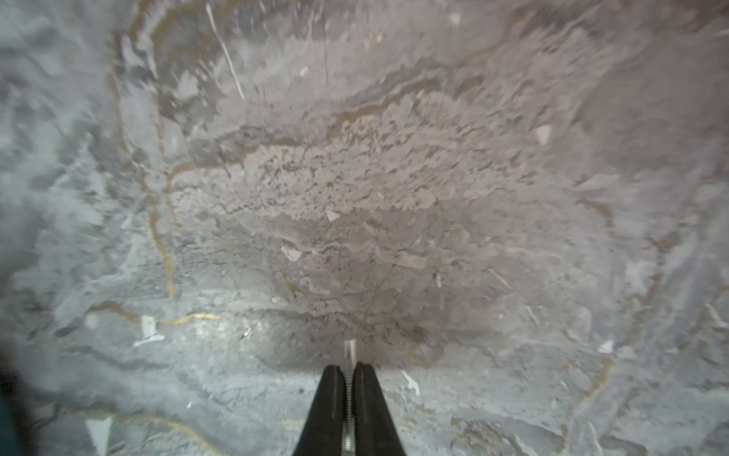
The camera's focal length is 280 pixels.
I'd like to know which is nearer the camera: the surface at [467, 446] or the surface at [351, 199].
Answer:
Measured from the camera, the closer of the surface at [467, 446] and the surface at [351, 199] is the surface at [351, 199].
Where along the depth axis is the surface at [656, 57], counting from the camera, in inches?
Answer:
The camera depth at the surface at [656, 57] is 3.7 inches.
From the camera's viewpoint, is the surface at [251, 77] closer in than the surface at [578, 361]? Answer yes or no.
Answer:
yes
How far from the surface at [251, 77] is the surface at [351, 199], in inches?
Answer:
As the crow flies, the surface at [351, 199] to the surface at [251, 77] is 1.9 inches.
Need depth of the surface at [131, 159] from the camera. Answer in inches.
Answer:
The distance from the camera to the surface at [131, 159] comes out to 3.4 inches.
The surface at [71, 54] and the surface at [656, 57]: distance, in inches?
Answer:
The segment joining the surface at [71, 54] and the surface at [656, 57] has a length of 7.4 inches.
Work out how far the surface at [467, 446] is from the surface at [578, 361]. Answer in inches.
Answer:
The surface at [578, 361] lies at a distance from the surface at [467, 446] of about 2.2 inches.
